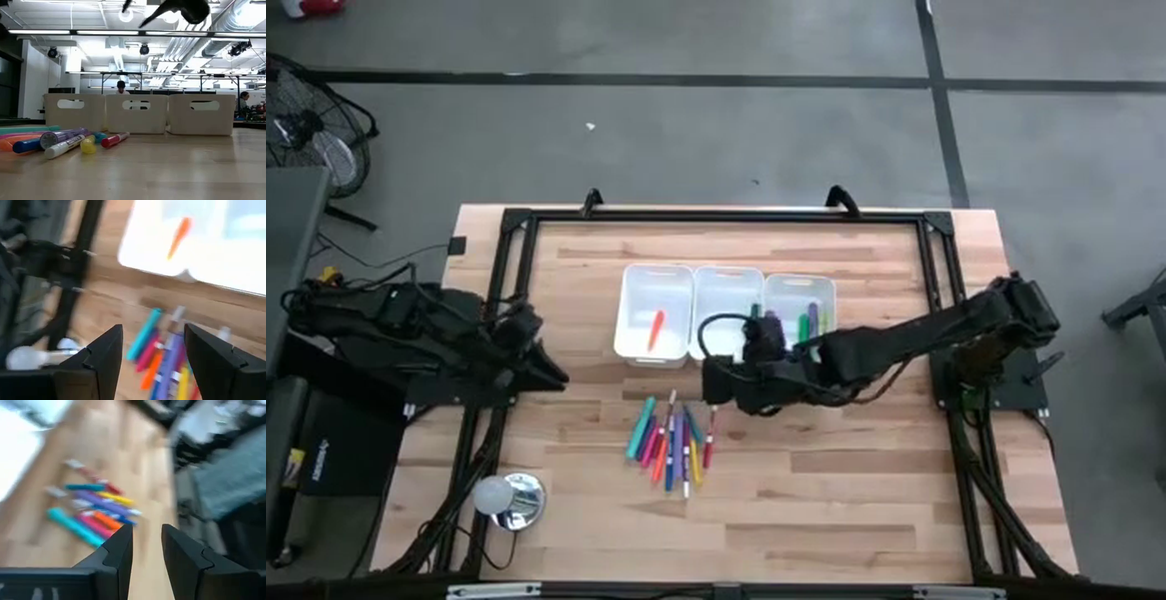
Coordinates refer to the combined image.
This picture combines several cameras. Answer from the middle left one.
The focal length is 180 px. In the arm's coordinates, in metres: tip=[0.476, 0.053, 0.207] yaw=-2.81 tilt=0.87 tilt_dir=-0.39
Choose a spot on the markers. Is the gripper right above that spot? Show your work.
Markers: pixel (163, 358)
Where the gripper would land: (240, 330)
Gap right in the image ~ -0.124 m
Gap up in the image ~ -0.048 m
Image right, in the arm's axes = (cos(yaw), sin(yaw)) = (cos(-2.81), sin(-2.81)) = (-0.946, -0.326)
Image up, in the arm's axes = (-sin(yaw), cos(yaw)) = (0.326, -0.946)
Move = gap right * image right + gap up * image up = -0.124 * (-0.946, -0.326) + (-0.048) * (0.326, -0.946) = (0.102, 0.086) m
Target = tip + move = (0.476, 0.053) + (0.102, 0.086) = (0.578, 0.139) m
Distance to move = sqrt(0.102**2 + 0.086**2) = 0.133 m
Lined up (within 0.02 m)? 0.133 >= 0.02, so no
